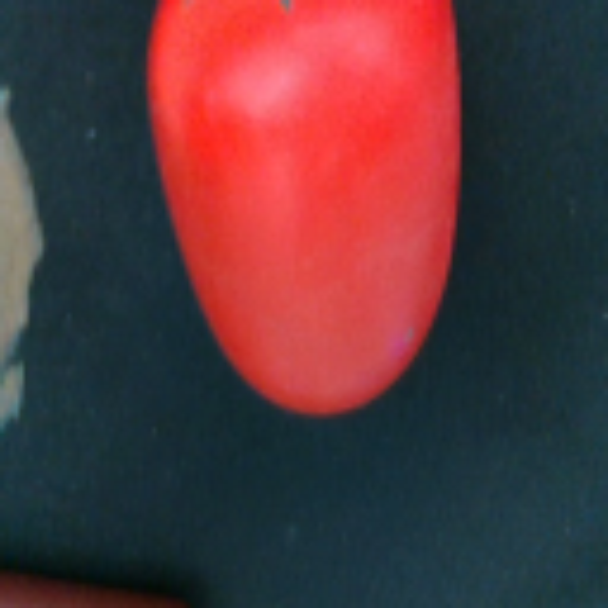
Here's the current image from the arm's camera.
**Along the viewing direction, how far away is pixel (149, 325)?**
0.139 meters

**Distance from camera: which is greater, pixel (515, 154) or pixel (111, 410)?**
Pixel (111, 410)

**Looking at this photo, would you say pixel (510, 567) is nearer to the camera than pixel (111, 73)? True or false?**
False

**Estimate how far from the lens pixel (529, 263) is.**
0.133 meters

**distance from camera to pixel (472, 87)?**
0.120 meters

